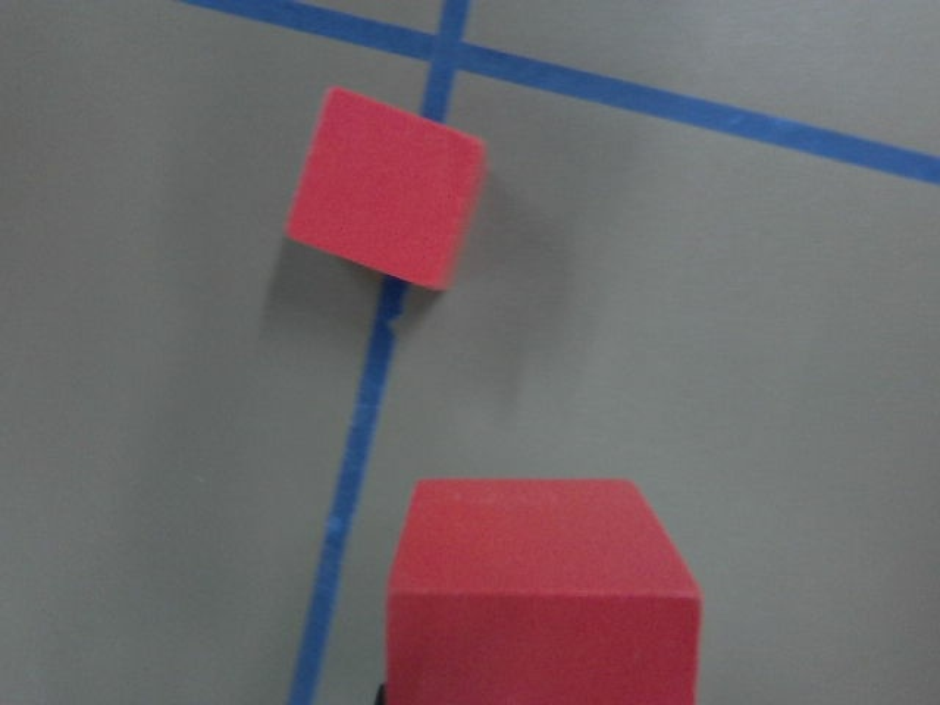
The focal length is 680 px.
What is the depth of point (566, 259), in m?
0.26
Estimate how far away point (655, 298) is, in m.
0.26
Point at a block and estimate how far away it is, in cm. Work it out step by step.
Pixel: (539, 591)
Endpoints: (389, 592), (698, 592)
Span in pixels = 698 − 389 = 309 px
Real span ≈ 4.9 cm
Depth = focal length × real span ÷ span in pixels = 680 × 4.9 ÷ 309 = 10.8 cm
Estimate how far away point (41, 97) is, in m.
0.26
